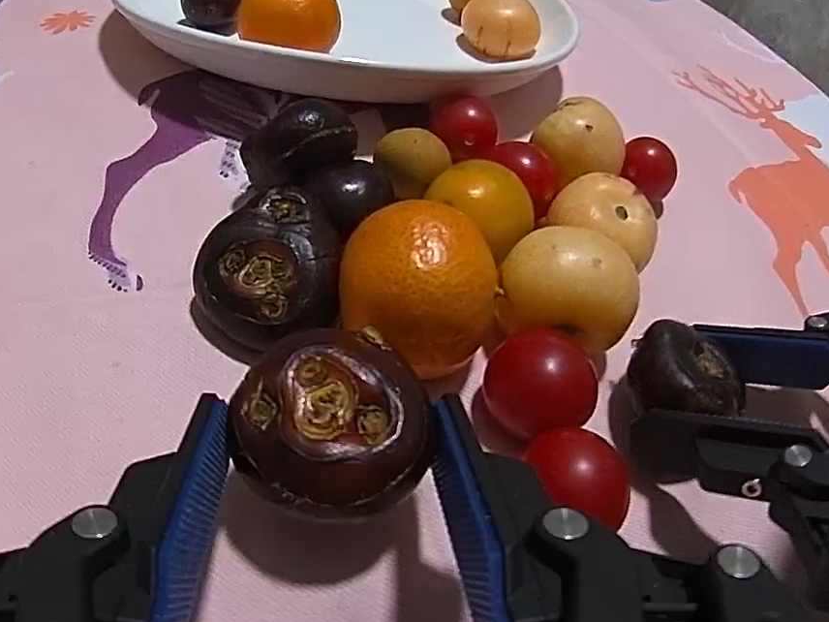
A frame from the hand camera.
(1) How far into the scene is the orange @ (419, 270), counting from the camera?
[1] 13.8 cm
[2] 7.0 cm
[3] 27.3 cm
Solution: [1]
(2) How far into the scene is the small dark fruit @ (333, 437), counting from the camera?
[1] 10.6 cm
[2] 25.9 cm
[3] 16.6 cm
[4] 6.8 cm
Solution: [1]
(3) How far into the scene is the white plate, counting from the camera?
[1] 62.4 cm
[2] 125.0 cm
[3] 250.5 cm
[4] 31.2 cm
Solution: [4]
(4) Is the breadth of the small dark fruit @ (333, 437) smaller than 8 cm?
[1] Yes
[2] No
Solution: [1]
